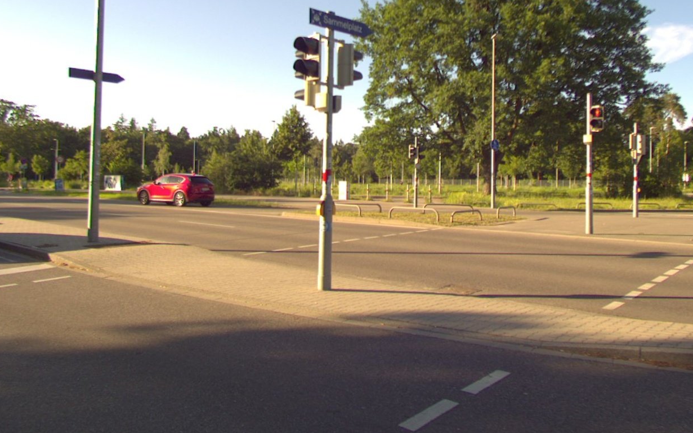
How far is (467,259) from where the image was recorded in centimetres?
960

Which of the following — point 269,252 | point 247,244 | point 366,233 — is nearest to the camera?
point 269,252

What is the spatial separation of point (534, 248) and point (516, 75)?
25.3 meters

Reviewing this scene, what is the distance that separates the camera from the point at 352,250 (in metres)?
11.1

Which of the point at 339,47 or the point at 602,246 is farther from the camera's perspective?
the point at 602,246

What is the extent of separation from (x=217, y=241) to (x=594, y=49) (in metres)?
35.7

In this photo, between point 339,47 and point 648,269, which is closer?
point 339,47

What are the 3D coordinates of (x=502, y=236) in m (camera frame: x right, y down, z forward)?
(3.81, 0.45, 13.72)

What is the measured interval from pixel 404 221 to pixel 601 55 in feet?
90.6

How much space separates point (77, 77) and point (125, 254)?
3.81 m

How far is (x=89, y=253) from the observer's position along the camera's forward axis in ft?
32.4

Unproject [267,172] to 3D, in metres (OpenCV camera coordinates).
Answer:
(-5.89, -3.25, 41.92)

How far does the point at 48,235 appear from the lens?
12.8m

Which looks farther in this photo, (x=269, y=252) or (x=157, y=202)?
(x=157, y=202)

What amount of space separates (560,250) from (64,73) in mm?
10167

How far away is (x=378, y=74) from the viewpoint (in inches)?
1572

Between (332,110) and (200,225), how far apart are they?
1121 cm

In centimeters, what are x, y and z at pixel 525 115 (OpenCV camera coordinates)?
(1136, -621, 3508)

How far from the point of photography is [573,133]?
3891 cm

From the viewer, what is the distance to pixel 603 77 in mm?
34104

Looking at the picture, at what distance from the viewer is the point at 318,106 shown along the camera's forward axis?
6.97 m

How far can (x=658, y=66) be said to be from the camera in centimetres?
3788

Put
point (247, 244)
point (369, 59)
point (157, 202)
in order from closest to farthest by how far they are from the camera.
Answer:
point (247, 244) → point (157, 202) → point (369, 59)
